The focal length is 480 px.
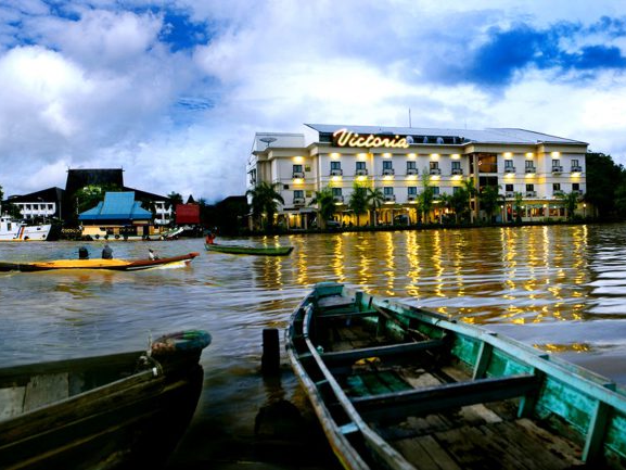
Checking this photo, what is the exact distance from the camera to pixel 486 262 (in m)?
18.8

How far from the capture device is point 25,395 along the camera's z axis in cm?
563

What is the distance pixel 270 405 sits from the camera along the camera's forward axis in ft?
16.3

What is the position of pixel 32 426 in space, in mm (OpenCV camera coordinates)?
(-1828, 1246, 3228)

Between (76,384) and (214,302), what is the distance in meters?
6.38

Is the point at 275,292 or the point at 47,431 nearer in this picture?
the point at 47,431

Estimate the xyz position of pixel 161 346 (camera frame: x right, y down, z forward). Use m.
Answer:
(-1.33, 0.98, 4.28)

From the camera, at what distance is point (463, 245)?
92.8ft

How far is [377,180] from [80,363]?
182ft

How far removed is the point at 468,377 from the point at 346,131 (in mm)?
55249

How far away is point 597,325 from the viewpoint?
7856 mm

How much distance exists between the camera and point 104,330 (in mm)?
9951

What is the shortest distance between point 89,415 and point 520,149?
229ft

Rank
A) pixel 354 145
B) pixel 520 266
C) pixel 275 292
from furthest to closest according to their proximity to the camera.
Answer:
pixel 354 145 → pixel 520 266 → pixel 275 292

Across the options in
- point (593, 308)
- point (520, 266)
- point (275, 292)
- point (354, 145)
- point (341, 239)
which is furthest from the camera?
point (354, 145)

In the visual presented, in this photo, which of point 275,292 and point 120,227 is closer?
point 275,292

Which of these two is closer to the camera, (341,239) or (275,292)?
(275,292)

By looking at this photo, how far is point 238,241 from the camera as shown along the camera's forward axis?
1733 inches

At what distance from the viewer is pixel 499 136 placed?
69678 mm

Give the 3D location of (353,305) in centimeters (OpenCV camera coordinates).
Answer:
(67, 117, 788)

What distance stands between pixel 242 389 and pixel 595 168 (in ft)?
268

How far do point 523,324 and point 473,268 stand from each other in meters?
8.87

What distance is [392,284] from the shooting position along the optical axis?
1402 cm
